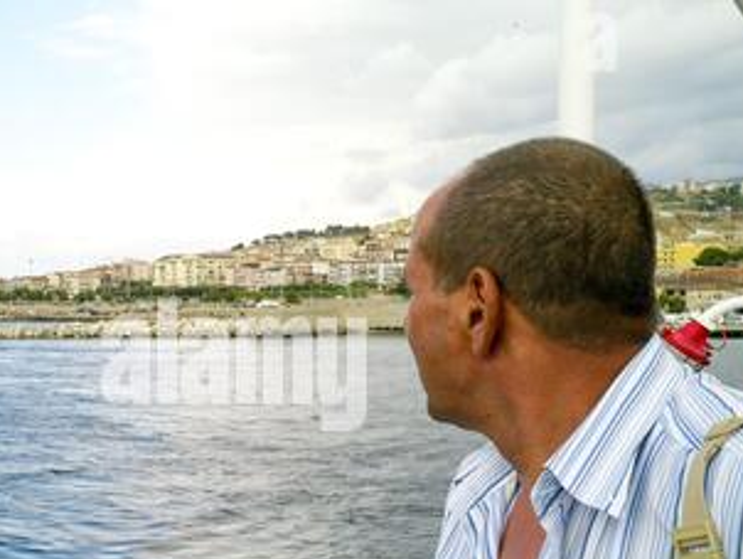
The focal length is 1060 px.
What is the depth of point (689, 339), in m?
2.197
